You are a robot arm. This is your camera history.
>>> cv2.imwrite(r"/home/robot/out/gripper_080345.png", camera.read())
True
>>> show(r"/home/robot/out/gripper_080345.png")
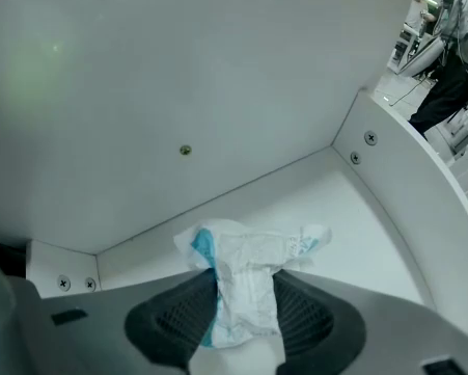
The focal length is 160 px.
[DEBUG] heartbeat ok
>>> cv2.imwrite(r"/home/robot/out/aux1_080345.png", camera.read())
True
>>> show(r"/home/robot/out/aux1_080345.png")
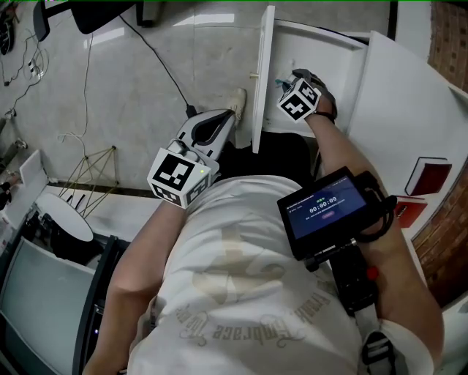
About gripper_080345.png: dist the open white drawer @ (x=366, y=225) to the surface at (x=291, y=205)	8.7 centimetres
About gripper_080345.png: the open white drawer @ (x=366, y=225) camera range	13.2 centimetres
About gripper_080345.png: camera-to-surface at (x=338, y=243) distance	13.2 centimetres
